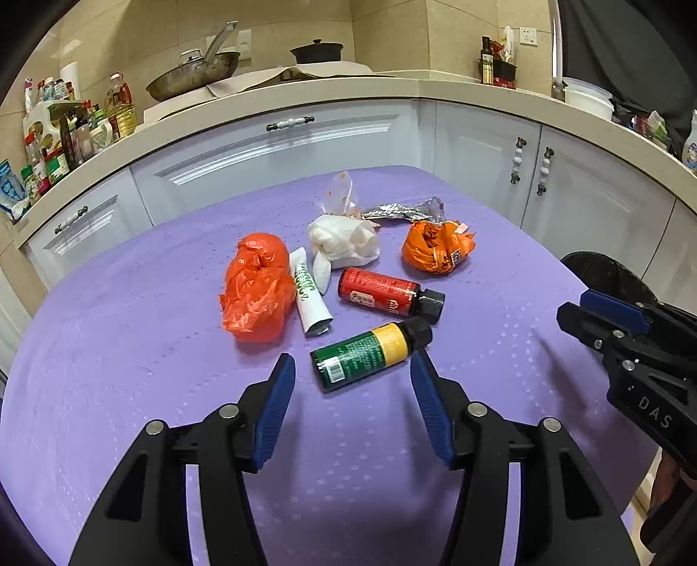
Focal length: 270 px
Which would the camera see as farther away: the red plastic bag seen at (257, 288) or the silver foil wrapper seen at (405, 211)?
silver foil wrapper
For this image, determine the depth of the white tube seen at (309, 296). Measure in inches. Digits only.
7.1
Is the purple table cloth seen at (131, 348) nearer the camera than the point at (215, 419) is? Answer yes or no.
No.
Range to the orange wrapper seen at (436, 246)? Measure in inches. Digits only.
7.6
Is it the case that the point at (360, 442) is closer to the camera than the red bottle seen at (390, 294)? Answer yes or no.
Yes.
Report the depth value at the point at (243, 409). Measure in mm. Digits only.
78
